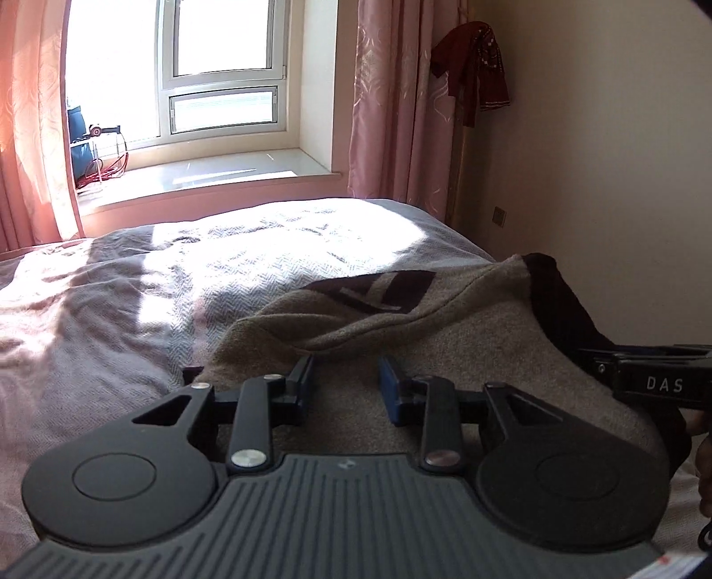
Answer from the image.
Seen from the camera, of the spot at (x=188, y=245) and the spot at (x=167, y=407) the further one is the spot at (x=188, y=245).
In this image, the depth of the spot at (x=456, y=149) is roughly 135cm.
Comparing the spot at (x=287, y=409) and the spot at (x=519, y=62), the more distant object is the spot at (x=519, y=62).
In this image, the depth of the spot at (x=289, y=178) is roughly 131cm.
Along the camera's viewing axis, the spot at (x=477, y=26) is 97cm out.
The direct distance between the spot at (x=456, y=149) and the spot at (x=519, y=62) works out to 53cm.
